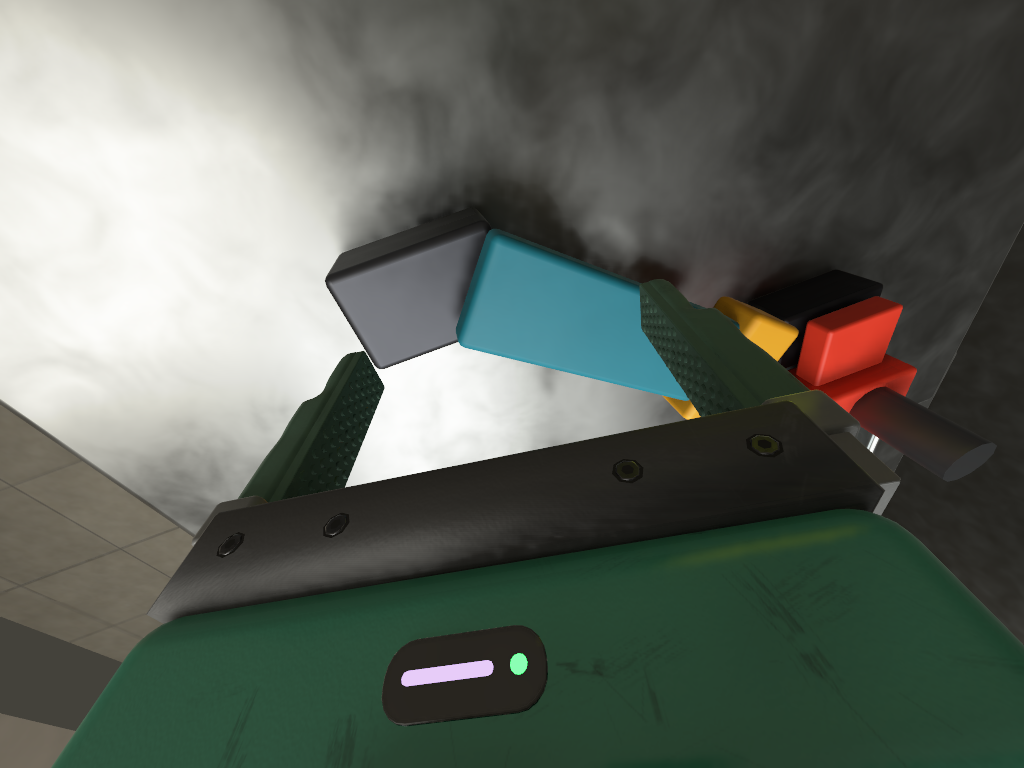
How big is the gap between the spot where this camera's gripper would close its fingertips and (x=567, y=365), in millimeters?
85

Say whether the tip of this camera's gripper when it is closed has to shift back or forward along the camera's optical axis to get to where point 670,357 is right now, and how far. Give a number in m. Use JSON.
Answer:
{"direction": "back", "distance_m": 0.029}

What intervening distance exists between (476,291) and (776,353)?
20.9 cm

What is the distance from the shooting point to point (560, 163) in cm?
24.1

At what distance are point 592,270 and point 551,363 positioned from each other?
5.8 cm

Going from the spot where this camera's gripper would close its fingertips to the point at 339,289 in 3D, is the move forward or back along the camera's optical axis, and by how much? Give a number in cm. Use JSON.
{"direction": "forward", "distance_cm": 4.9}

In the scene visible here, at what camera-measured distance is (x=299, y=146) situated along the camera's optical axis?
0.208m

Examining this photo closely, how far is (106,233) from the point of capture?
8.25 inches

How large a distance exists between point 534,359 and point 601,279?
0.190 ft

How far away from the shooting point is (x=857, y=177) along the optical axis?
0.964 feet

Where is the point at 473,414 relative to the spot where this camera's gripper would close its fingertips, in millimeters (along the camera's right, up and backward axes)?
(-31, -46, -185)

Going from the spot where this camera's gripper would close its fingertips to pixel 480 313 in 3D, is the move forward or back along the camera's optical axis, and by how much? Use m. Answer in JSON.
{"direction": "forward", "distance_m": 0.045}

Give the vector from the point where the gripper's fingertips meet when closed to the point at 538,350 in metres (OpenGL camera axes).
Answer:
(0.019, 0.001, -0.065)

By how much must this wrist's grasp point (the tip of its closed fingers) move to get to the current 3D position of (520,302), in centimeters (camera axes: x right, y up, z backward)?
(0.9, 2.5, -4.7)

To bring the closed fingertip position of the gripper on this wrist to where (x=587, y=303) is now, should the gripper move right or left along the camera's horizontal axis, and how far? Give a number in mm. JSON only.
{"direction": "right", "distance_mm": 46}

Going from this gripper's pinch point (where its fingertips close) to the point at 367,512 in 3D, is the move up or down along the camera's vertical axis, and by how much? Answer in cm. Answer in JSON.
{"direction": "down", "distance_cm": 4.1}

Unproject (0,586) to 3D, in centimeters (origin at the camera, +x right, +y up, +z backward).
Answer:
(-193.7, -76.7, -140.6)

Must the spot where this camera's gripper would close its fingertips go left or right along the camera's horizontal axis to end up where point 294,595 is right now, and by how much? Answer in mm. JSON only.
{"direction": "left", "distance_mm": 30}

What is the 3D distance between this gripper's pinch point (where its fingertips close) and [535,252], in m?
0.061

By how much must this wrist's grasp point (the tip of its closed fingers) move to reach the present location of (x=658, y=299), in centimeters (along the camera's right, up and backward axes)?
(5.4, 1.0, 2.5)
